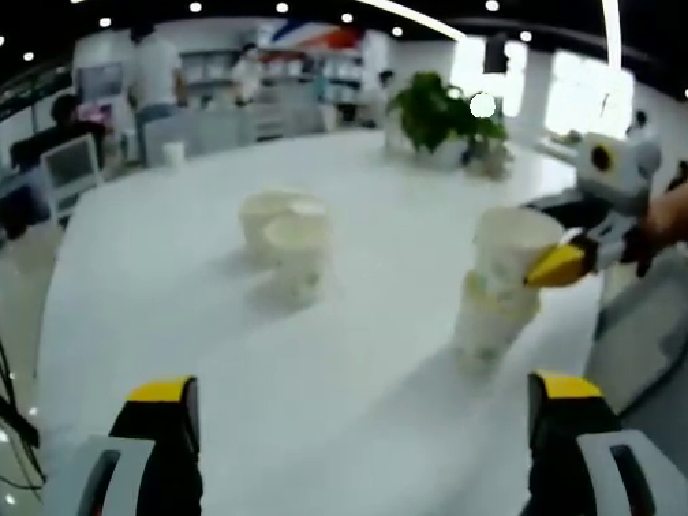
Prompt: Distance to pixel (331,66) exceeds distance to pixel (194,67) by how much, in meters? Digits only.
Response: 1.30

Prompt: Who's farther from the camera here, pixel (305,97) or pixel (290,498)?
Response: pixel (305,97)

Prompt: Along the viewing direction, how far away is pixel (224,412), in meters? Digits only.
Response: 0.21

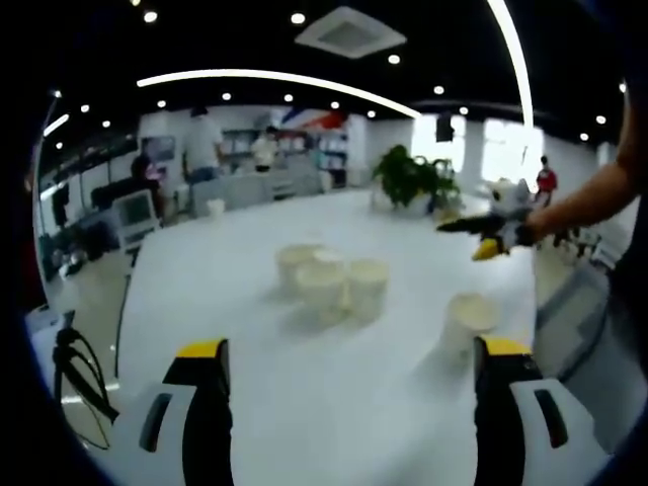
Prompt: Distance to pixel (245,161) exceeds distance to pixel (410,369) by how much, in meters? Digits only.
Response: 4.05

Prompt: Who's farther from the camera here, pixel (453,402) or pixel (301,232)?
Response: pixel (301,232)

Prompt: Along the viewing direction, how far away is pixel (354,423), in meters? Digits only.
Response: 0.18

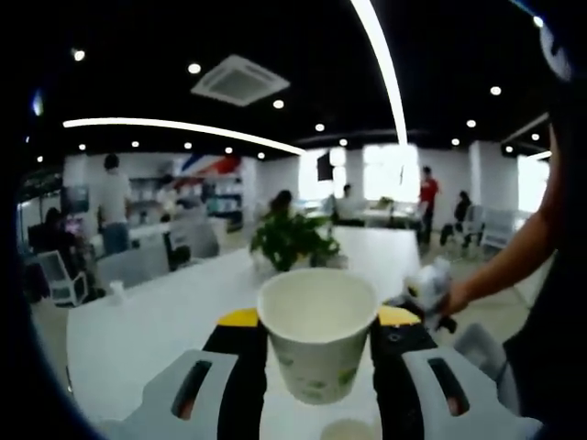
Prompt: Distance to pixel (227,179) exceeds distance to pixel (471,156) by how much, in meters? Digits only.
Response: 1.93

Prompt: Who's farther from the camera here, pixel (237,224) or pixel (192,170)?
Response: pixel (237,224)

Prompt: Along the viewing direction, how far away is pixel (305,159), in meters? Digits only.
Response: 5.71

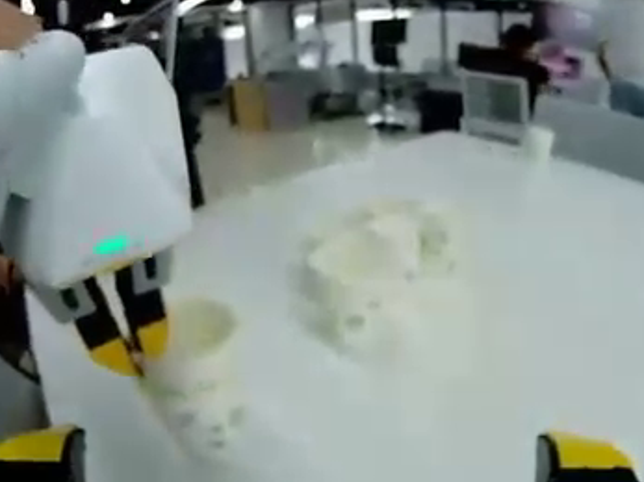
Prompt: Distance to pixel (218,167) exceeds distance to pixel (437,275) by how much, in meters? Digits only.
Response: 3.47

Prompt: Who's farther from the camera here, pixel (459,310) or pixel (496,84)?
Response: pixel (496,84)

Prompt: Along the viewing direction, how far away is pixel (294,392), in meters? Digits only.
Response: 0.31

